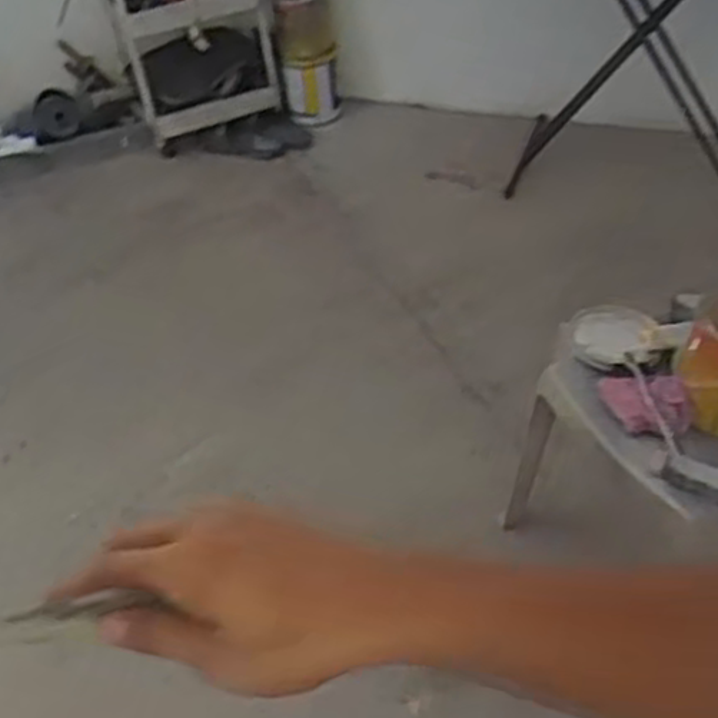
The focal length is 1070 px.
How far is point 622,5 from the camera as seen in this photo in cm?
258.2

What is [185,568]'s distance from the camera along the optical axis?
1.464 ft

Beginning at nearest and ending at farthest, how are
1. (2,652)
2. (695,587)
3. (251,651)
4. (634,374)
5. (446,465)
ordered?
(251,651), (695,587), (634,374), (2,652), (446,465)

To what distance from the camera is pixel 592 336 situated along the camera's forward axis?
68.02 inches

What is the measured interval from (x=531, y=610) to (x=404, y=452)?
5.702 ft

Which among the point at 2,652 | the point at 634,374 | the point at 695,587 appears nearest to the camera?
the point at 695,587

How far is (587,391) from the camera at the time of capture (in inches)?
66.05

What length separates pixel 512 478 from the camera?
6.768ft

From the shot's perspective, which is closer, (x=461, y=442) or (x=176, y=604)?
(x=176, y=604)

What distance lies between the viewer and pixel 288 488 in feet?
7.136

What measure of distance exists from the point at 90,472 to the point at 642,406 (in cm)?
117.5

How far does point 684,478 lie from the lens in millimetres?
1510

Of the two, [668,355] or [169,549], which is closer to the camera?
[169,549]

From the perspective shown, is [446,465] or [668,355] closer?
[668,355]

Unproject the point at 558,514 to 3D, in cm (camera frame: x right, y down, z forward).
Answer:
(37.5, 29.3, 201.0)

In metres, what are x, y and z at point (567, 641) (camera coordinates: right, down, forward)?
(0.091, 0.123, 0.465)

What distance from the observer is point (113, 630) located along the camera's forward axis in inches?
18.04

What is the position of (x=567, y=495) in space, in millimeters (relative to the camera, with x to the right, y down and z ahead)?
(404, 266, 2073)

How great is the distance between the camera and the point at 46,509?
2200 mm

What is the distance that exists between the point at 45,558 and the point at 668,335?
1.280 m

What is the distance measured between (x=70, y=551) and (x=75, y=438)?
10.39 inches

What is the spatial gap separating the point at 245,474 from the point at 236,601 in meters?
1.778

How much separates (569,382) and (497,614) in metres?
1.265
